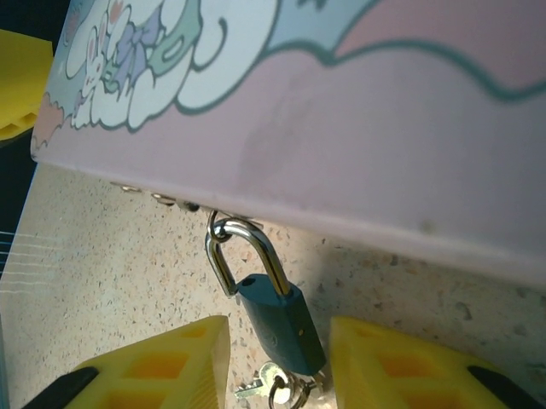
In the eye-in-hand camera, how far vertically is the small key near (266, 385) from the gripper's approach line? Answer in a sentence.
Go 1.4 inches down.
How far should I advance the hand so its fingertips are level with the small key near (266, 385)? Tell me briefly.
Approximately 0.3 inches.
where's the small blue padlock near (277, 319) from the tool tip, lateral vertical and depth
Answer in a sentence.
It needs 0.0 inches left, 0.2 inches up and 0.1 inches back.
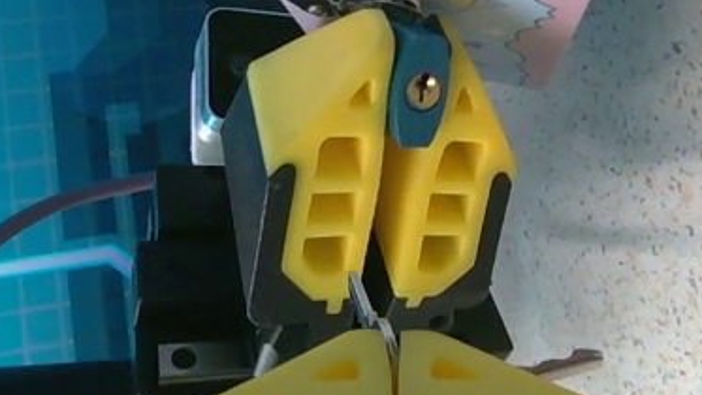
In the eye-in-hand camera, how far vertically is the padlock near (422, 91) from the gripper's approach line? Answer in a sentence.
Go 0.2 inches up.
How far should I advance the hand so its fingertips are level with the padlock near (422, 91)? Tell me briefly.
Approximately 2.8 inches.
